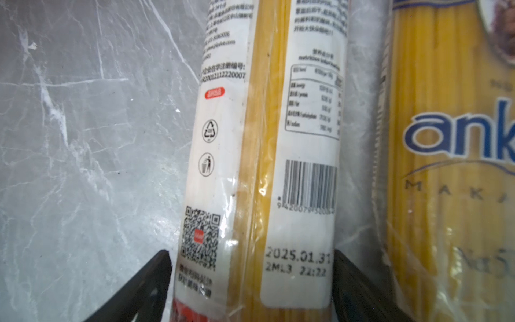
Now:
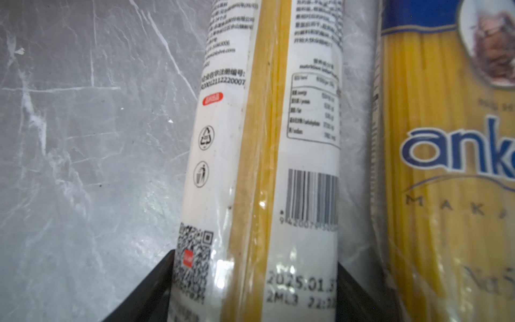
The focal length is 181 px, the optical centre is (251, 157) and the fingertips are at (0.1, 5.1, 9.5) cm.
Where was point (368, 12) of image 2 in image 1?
out of view
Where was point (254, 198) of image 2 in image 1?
[255, 187]
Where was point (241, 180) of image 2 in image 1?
[243, 171]
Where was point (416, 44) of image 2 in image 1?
[429, 19]
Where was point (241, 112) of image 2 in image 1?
[242, 106]
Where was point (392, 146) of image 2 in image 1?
[396, 131]
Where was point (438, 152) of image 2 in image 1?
[442, 138]
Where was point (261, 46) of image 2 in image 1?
[261, 36]
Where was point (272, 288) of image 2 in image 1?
[270, 260]
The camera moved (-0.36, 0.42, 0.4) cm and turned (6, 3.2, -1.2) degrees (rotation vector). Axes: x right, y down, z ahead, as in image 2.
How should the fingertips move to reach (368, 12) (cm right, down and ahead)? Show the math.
Same point in image 1: out of view, so can't triangulate
Estimated depth ≈ 12.7 cm
Right of the camera ≈ 8.3 cm
Down from the camera ≈ -9.5 cm
Offset = (right, down, depth) − fingertips = (8.3, -9.5, 12.7) − (0.1, 5.1, 9.5) = (8.2, -14.6, 3.2) cm
Between the fingers? no
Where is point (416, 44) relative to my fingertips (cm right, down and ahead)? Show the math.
Same point in image 1: (429, 19)
Lens distortion: small
Corrected for the turn = (429, 19) rotated by (-6, -3.2, 1.2) degrees = (402, 56)
Shift in x = 402 − 416 = -14 px
Pixels from centre = 402 − 251 = 151 px
Depth = (focal length × move right − pixels from centre × move ahead) / shift = (181 × (-0.36) − 151 × 0.4) / (-14) = (-65.16 − 60.4) / (-14) = -125.56 / (-14) = 9.0 cm
Right of the camera ≈ 8.2 cm
Down from the camera ≈ -5.3 cm
Offset = (right, down, depth) − fingertips = (8.2, -5.3, 9.0) − (0.1, 5.1, 9.5) = (8.1, -10.4, -0.5) cm
Between the fingers? no
